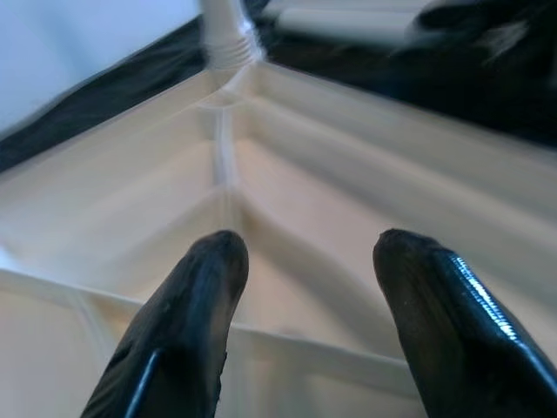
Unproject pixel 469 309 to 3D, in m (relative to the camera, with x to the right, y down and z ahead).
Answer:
(0.032, 0.018, 0.062)

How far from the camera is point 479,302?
62mm

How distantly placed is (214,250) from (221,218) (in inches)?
5.20

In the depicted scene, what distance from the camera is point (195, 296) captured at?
67 millimetres

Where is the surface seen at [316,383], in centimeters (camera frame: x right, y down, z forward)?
(1.3, 6.9, 13.9)

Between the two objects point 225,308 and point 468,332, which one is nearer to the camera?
point 468,332

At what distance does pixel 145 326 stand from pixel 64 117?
46.8 cm

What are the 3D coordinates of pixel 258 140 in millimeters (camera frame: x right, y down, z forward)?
(-17, -49, 261)

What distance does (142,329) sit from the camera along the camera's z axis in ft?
0.202

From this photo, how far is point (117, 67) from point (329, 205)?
47.1 cm

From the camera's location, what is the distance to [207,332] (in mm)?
67

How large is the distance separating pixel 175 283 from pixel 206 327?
1.1 centimetres

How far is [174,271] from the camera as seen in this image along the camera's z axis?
0.254 feet

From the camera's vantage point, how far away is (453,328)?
0.062 m

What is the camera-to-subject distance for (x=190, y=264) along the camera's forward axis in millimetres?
75

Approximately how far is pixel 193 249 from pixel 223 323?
2.0cm

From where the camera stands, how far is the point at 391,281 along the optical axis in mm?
90

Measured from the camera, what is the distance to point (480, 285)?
0.220 ft

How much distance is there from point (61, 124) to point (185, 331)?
0.451m

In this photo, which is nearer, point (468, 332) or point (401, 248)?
point (468, 332)
